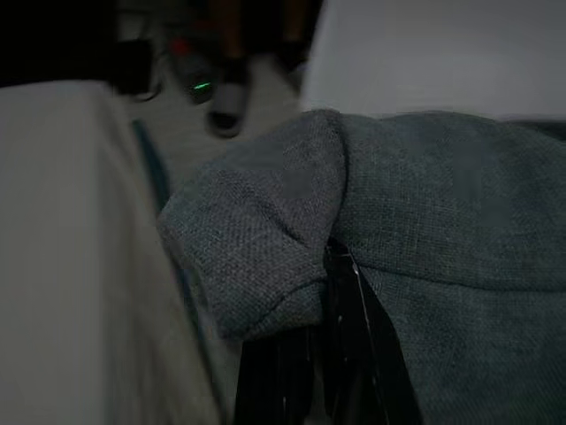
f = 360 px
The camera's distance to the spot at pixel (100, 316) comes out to 0.435 m.
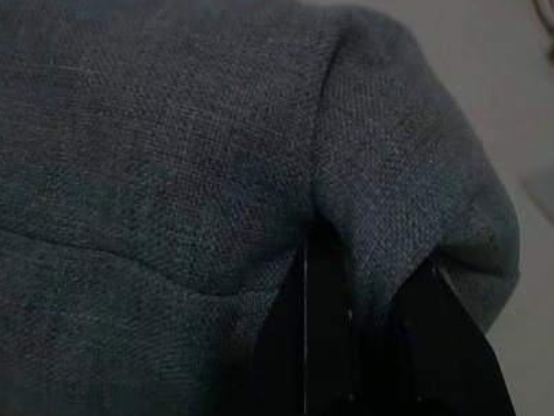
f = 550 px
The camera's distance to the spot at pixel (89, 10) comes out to 0.115 m.
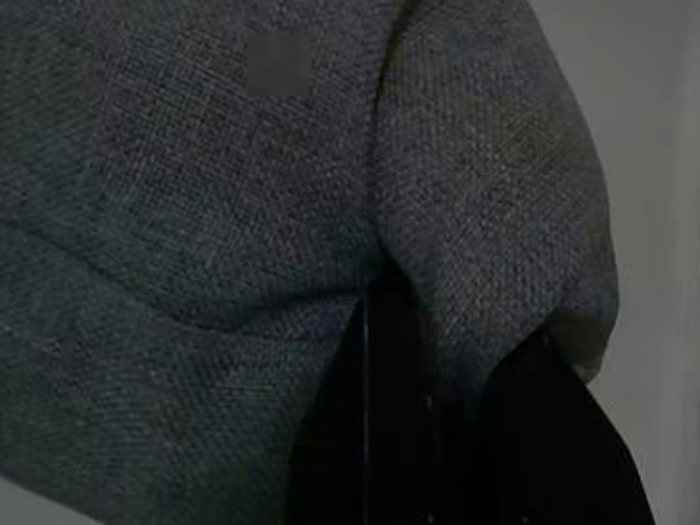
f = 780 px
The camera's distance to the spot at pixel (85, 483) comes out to 0.103 m.
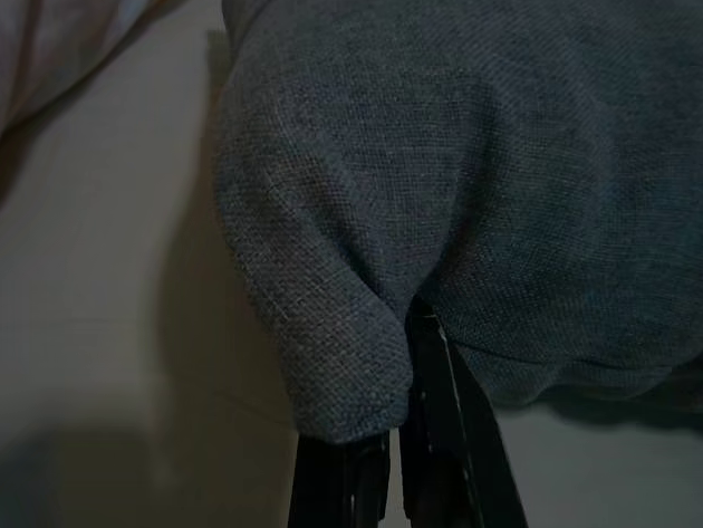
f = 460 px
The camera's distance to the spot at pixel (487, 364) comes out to 0.111 m.
